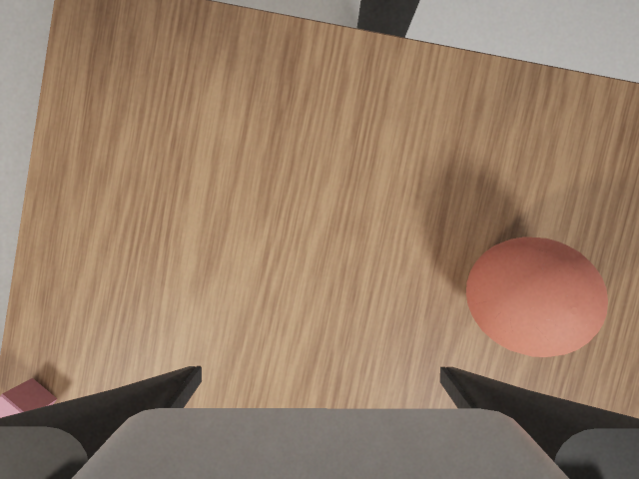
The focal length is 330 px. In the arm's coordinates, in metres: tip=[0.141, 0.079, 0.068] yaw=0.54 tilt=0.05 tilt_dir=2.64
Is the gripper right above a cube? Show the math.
Cube: at (25, 398)
Where the gripper would land: (325, 292)
Offset right in the image ≈ -0.215 m
Offset up in the image ≈ -0.074 m
Image right, in the arm's axes = (cos(yaw), sin(yaw)) = (cos(0.54), sin(0.54)) = (0.858, 0.514)
Image up, in the arm's axes = (-sin(yaw), cos(yaw)) = (-0.514, 0.858)
Move = offset right × image right + offset up × image up = -0.215 × (0.858, 0.514) + (-0.074) × (-0.514, 0.858) = (-0.146, -0.174) m
Target = tip + move = (0.141, 0.079) + (-0.146, -0.174) = (-0.005, -0.095) m
Length of the move = √((-0.146)² + (-0.174)²) = 0.227 m
Lined up (within 0.02 m)? 0.227 ≥ 0.02, so no
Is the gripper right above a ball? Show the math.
Ball: at (537, 296)
Where the gripper would land: (325, 292)
Offset right in the image ≈ 0.110 m
Offset up in the image ≈ 0.013 m
Image right, in the arm's axes = (cos(yaw), sin(yaw)) = (cos(0.54), sin(0.54)) = (0.858, 0.514)
Image up, in the arm's axes = (-sin(yaw), cos(yaw)) = (-0.514, 0.858)
Move = offset right × image right + offset up × image up = 0.110 × (0.858, 0.514) + 0.013 × (-0.514, 0.858) = (0.088, 0.068) m
Target = tip + move = (0.141, 0.079) + (0.088, 0.068) = (0.229, 0.147) m
Length of the move = √(0.088² + 0.068²) = 0.111 m
Lined up (within 0.02 m)? 0.111 ≥ 0.02, so no
